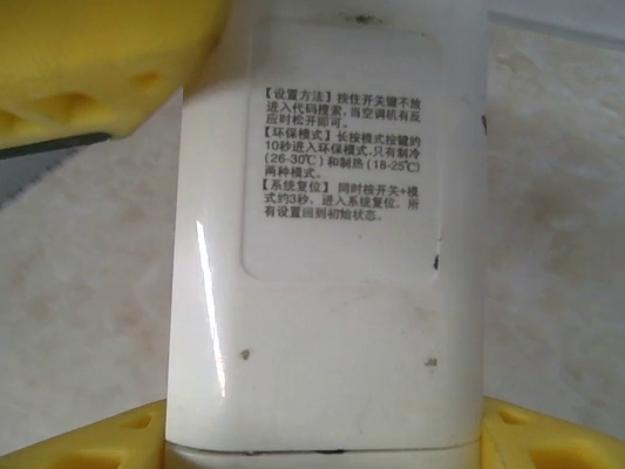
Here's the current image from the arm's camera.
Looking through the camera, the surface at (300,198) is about 73 mm away.
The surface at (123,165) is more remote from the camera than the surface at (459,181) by 458 mm.
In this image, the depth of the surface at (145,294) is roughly 410 mm.
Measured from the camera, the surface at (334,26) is 75 mm away.
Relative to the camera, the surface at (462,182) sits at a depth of 77 mm.
